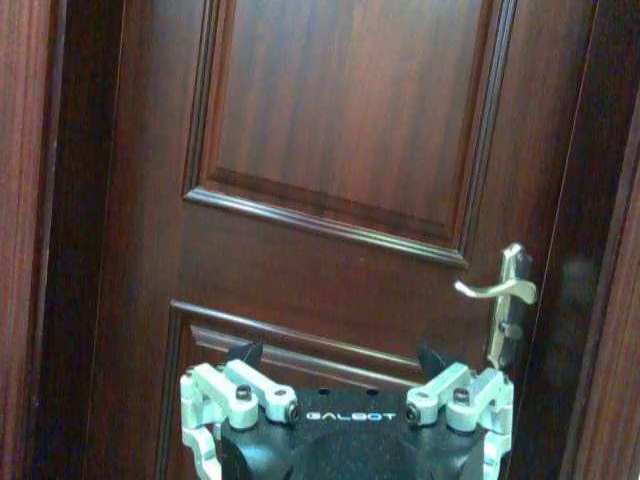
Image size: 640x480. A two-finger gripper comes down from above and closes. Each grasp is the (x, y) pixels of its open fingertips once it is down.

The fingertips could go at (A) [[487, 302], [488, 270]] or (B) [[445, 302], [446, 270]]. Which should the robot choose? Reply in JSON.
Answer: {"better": "A", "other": "off_balance"}

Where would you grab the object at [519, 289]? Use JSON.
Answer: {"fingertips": [[484, 301], [487, 271]]}

